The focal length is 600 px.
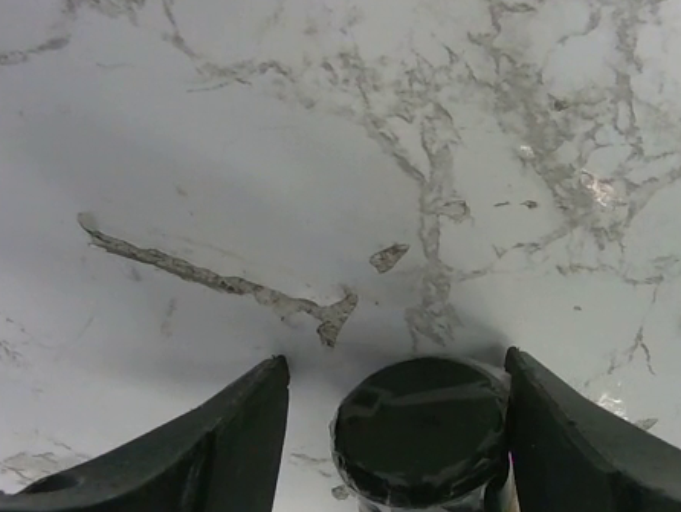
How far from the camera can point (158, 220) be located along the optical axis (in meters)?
0.13

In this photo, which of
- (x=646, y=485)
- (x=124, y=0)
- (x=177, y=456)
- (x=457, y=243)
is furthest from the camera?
(x=457, y=243)

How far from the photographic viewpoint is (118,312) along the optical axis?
0.14 metres

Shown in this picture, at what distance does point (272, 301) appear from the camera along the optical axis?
0.466 ft

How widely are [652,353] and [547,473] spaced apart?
6.9 cm

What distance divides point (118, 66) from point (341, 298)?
66mm

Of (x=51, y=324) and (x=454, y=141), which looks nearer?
(x=454, y=141)

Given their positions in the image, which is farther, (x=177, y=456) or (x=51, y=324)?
(x=51, y=324)

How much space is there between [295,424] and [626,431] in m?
0.10

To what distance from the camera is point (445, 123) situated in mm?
119

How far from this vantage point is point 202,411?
10.5 cm

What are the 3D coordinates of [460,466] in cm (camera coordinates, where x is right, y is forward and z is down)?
(2.3, 11.3, 4.1)

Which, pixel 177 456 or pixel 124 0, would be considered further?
pixel 124 0

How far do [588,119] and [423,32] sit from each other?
37 mm

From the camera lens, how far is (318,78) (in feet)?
0.38

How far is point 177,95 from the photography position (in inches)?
4.70

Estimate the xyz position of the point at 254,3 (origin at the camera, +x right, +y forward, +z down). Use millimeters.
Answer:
(-15, 110, -45)

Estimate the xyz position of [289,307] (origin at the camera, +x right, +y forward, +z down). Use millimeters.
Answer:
(-12, 143, 12)

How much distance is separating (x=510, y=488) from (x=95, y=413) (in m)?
0.11

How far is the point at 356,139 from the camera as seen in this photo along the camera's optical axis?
0.12m

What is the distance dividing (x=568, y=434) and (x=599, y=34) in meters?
0.07

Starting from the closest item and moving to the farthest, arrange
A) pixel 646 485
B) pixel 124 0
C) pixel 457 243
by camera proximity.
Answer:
pixel 646 485, pixel 124 0, pixel 457 243

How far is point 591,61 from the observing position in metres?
0.11
